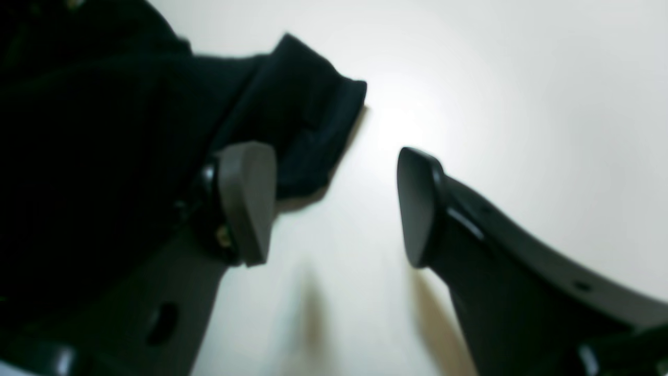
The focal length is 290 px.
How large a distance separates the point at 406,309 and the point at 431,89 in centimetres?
13.8

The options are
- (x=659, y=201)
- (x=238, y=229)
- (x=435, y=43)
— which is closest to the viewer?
(x=238, y=229)

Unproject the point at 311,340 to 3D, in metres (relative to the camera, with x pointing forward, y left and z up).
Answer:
(0.167, 0.014, -0.089)

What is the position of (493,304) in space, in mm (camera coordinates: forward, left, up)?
(67, -37, -27)

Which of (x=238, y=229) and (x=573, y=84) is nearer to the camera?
(x=238, y=229)

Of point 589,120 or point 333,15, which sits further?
point 333,15

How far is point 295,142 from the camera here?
199mm

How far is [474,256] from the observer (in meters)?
0.071

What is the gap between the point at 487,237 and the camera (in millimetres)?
66

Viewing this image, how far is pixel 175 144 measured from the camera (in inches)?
8.45

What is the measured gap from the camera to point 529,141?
16.3 cm

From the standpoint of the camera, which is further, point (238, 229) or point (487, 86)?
point (487, 86)

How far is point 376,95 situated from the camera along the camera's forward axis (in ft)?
0.647

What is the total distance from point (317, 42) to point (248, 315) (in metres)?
0.203

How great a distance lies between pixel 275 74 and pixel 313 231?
0.105 meters

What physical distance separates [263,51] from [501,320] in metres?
0.242

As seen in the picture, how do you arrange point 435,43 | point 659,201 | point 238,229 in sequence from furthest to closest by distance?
1. point 435,43
2. point 659,201
3. point 238,229

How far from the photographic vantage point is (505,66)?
17.9cm

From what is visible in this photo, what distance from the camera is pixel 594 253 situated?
0.460 feet

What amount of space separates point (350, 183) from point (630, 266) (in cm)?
14.6

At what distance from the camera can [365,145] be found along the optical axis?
7.45 inches

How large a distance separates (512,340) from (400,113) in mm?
152

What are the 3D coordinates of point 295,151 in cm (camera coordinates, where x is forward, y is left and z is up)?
(19.7, 2.7, 2.6)
